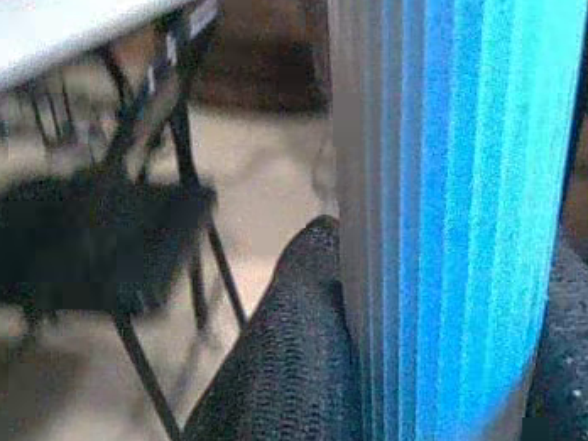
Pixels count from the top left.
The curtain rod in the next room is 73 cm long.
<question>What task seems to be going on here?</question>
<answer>Something seems to be getting held or moved close to the camera.</answer>
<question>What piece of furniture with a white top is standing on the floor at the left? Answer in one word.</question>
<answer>Table</answer>
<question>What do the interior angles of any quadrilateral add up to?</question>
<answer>They add up to 360 degrees.</answer>
<question>What distance separates the spot at pixel [289, 389] from the camera? I need it in cm. No need to be exact. Answer in a sentence.</question>
<answer>The distance between the lens and the spot at pixel [289, 389] is 7 cm.</answer>
<question>is the camera less than 9 cm away from the spot near [470, 134]
Reply YES or NO.</question>
<answer>YES</answer>
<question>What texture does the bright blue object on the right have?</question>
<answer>Long, upright ridges</answer>
<question>Is the spot at pixel [274, 296] nearer to the point the photo was taken from than the spot at pixel [404, 154]? Reply YES or NO.</question>
<answer>NO</answer>
<question>is the spot at pixel [411, 281] closer than 8.3 cm to the camera
Reply YES or NO.</question>
<answer>YES</answer>
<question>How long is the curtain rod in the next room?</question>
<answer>73 cm</answer>
